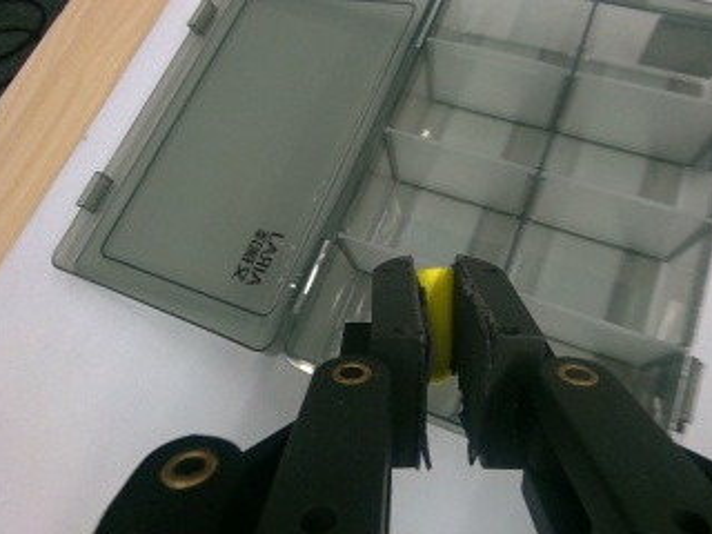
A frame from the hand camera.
Q1. As seen in the photo, which lies farther from the camera: the surface at [116, 54] or the surface at [381, 406]?
A1. the surface at [116, 54]

Q2. Tell me the distance between the camera and the surface at [159, 285].
A2. 9.0 inches

Q3. Distance of the surface at [99, 256] from the lens?
A3. 9.7 inches

